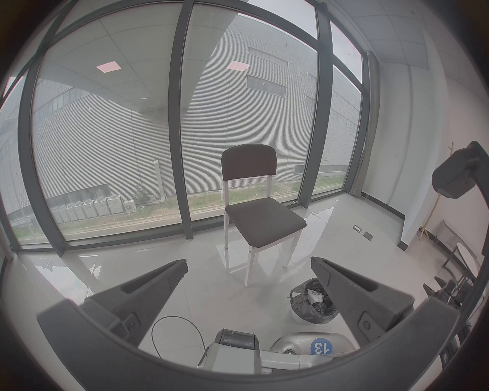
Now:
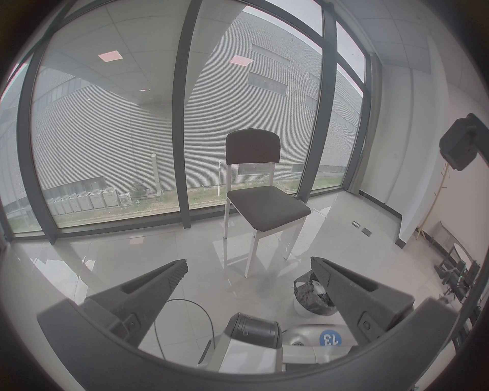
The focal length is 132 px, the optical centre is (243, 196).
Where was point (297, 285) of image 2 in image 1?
[293, 296]
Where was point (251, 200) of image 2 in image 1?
[248, 214]
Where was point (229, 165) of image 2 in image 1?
[226, 181]
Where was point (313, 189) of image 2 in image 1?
[314, 193]
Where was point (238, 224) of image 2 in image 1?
[239, 233]
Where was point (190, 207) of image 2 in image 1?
[192, 217]
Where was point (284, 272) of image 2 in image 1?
[284, 278]
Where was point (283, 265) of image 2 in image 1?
[283, 272]
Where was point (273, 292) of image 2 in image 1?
[272, 300]
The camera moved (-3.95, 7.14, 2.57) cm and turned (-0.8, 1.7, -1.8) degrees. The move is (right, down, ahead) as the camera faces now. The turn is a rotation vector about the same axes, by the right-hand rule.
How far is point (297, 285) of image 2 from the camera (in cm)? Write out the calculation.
In image 1: (293, 296)
Lens distortion: too large to triangulate
Depth by eye ≈ 53.7 cm
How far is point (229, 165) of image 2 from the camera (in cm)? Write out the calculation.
In image 1: (226, 181)
Lens distortion: small
Without the rotation = (226, 181) rotated by (0.8, -1.7, 1.8) degrees = (222, 178)
Disparity in y = 178 - 165 = 13 px
Pixels from centre = 178 - 196 = -18 px
Depth = (focal length × move down - pixels from centre × move ahead) / disparity = (132 × 7.14 - (-18) × 2.57) / 13 = (942.48 - (-46.26)) / 13 = 988.74 / 13 = 76.1 cm
